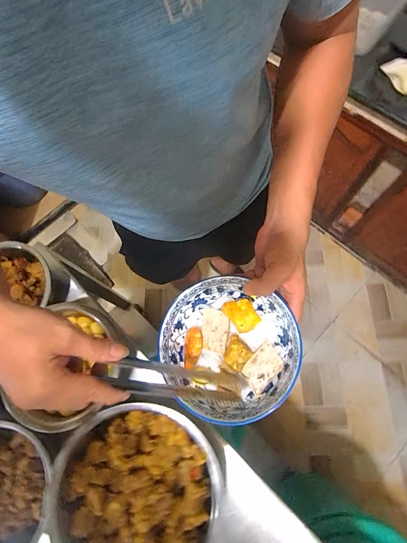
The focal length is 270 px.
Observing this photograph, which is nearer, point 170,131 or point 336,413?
point 170,131

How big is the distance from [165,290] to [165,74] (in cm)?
115.8

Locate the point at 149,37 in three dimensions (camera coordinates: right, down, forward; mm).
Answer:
(-31, -134, 155)

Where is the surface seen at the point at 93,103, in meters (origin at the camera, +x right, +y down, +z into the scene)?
(-0.075, -0.115, 0.186)

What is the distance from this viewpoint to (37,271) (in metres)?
0.547

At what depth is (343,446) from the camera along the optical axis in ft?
3.491

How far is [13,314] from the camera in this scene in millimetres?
235

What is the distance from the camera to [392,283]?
4.125 feet

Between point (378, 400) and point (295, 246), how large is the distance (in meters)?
1.146

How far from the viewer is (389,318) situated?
3.992 ft

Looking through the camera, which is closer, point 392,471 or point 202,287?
point 202,287

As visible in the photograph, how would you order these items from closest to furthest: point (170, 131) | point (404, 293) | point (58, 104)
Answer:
point (58, 104), point (170, 131), point (404, 293)

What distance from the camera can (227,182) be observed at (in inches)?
14.04

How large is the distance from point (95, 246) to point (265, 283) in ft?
4.177

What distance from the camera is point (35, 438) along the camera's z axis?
1.386 feet

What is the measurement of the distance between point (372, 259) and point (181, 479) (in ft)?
4.007

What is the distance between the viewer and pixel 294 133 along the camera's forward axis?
0.329 m

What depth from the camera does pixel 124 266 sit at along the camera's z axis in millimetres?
1388

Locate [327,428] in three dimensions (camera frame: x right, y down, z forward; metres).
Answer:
(0.503, 0.636, 1.099)

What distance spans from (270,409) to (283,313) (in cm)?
10.9

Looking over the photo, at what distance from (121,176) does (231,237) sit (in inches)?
33.93

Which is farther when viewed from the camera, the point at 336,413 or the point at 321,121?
the point at 336,413

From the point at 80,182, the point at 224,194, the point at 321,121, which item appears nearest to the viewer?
the point at 80,182
